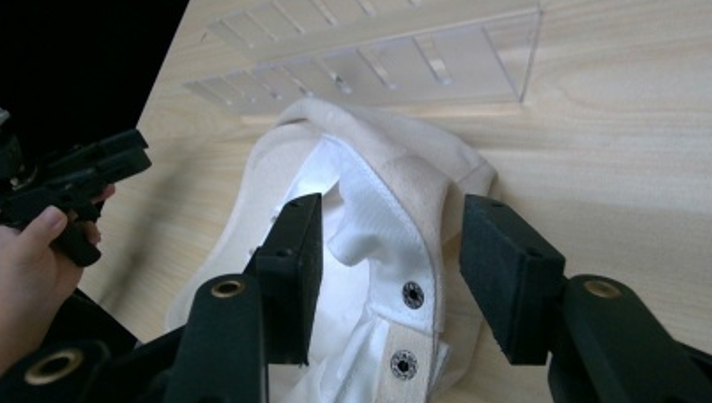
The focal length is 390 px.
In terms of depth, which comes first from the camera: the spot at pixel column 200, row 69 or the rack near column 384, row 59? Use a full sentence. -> In the comparison between the spot at pixel column 200, row 69 and the rack near column 384, row 59, the closer to the camera is the rack near column 384, row 59.
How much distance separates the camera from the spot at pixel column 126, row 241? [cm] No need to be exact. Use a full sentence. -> Seen from the camera, the spot at pixel column 126, row 241 lies at a depth of 48 centimetres.
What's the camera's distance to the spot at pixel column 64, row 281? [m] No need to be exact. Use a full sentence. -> Seen from the camera, the spot at pixel column 64, row 281 lies at a depth of 0.39 metres.
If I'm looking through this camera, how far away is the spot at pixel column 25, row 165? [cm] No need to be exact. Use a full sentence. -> The camera is separated from the spot at pixel column 25, row 165 by 36 centimetres.
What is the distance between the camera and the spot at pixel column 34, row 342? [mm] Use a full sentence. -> Seen from the camera, the spot at pixel column 34, row 342 lies at a depth of 384 millimetres.
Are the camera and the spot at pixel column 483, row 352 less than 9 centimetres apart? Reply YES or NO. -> NO
